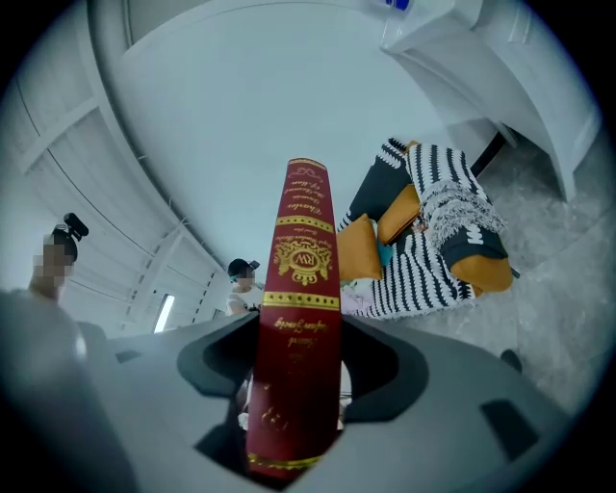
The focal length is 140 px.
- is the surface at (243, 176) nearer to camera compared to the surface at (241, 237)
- yep
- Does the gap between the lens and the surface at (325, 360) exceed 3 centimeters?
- yep
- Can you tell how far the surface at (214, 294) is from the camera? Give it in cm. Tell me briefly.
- The camera depth at the surface at (214, 294) is 316.8 centimeters.
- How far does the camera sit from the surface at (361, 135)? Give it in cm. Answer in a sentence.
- The estimated depth of the surface at (361, 135) from the camera is 59.4 centimeters.
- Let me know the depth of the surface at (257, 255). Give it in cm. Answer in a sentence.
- In camera coordinates, the surface at (257, 255) has a depth of 225.2 centimeters.
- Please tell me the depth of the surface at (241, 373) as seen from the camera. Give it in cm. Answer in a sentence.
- The camera sees the surface at (241, 373) at a depth of 6.5 centimeters.
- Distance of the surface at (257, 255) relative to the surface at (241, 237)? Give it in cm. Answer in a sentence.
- The distance from the surface at (241, 237) to the surface at (257, 255) is 49.5 centimeters.
